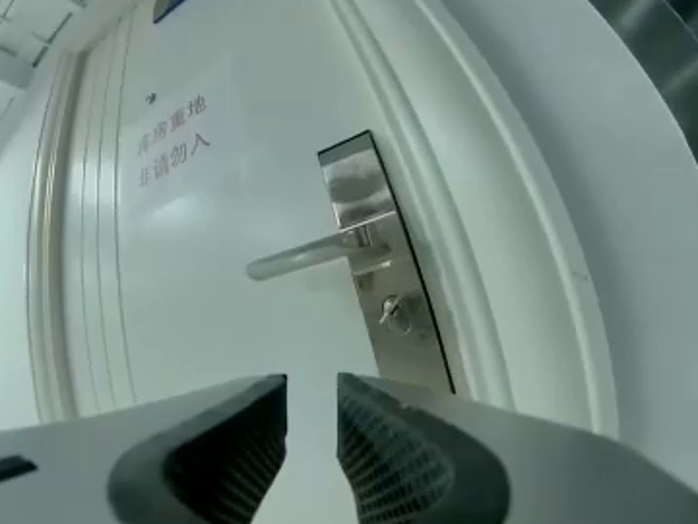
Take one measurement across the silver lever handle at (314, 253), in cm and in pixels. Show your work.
Physical size ≈ 12.4 cm
Opposite edges: (267, 256), (389, 249)
Size in pixels = √((389 - 267)² + (256 - 249)²) = 122 px
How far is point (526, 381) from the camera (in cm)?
19.5
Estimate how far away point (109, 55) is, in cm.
72.6
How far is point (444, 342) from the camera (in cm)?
26.3
